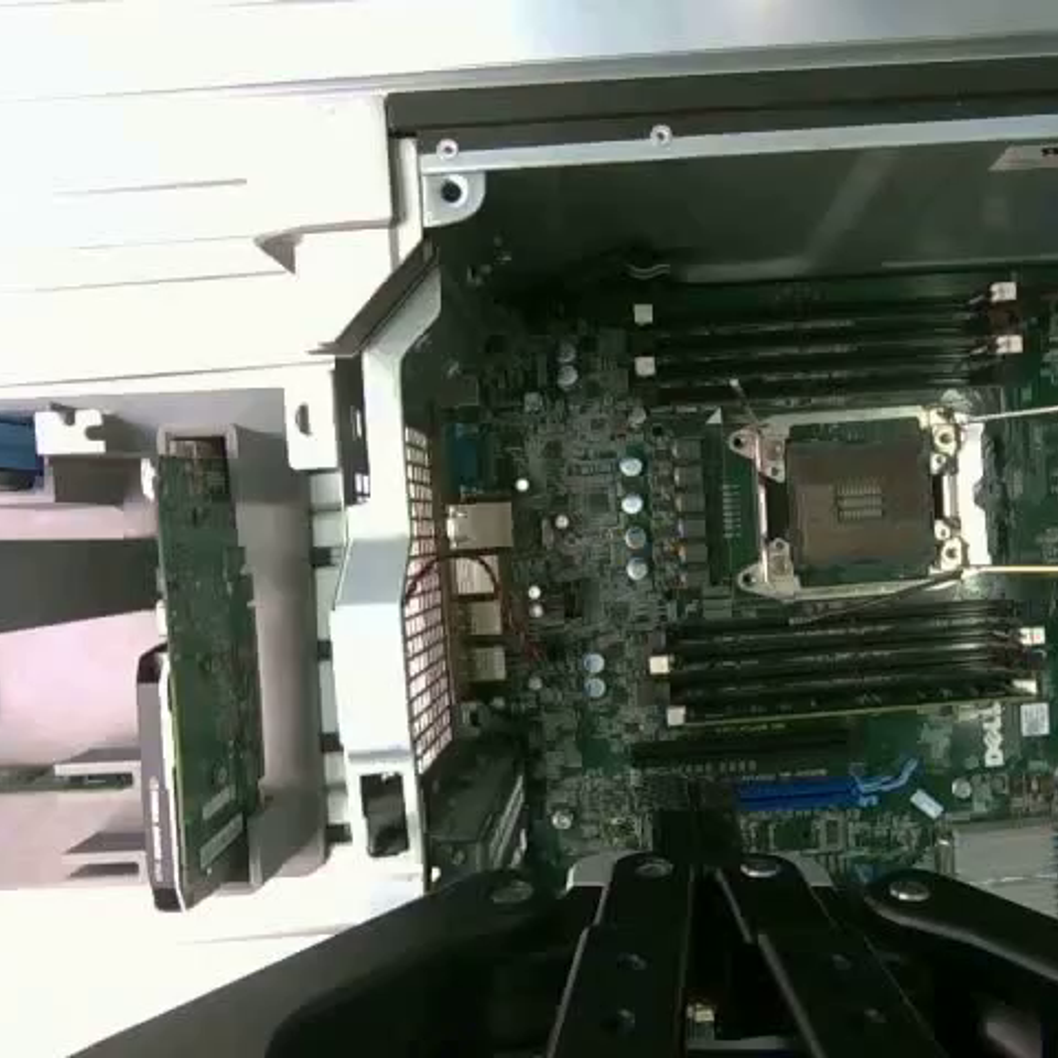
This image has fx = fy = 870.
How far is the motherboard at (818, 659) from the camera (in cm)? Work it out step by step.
Actual span ≈ 23.9 cm
Opposite edges: (809, 283), (824, 867)
Span in pixels = √((824 − 809)² + (867 − 283)²) = 584 px
Depth = focal length × actual span ÷ span in pixels = 870 × 23.9 ÷ 584 = 35.6 cm
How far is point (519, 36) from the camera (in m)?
0.365
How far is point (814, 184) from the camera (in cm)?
24.3
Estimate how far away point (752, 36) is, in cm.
36.6
